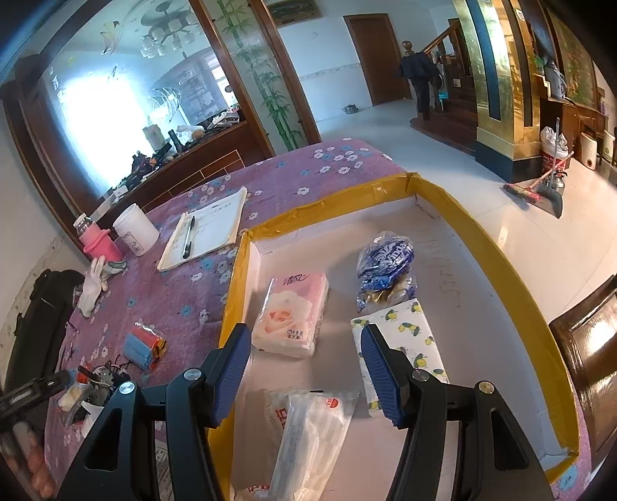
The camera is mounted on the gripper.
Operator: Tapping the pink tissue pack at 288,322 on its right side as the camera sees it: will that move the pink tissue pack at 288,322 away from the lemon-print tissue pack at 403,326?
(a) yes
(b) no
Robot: (a)
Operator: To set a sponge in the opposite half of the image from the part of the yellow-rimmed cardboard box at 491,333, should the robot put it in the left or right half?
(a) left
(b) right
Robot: (a)
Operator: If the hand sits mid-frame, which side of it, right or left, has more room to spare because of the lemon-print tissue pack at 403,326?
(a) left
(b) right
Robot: (a)
